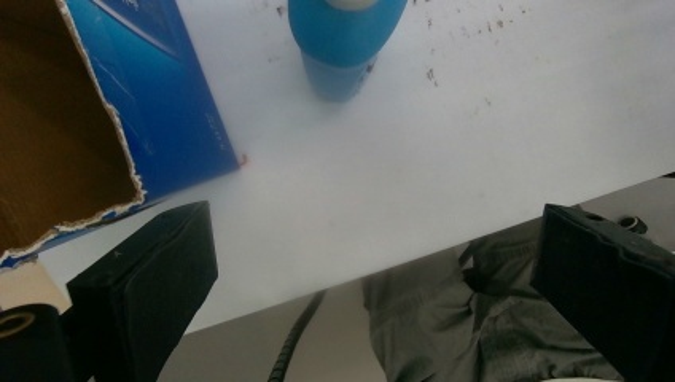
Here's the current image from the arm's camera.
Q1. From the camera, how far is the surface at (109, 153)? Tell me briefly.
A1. About 28 centimeters.

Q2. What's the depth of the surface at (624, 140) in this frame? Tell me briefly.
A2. 33 centimeters from the camera.

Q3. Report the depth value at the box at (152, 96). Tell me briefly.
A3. It's about 20 centimeters away.

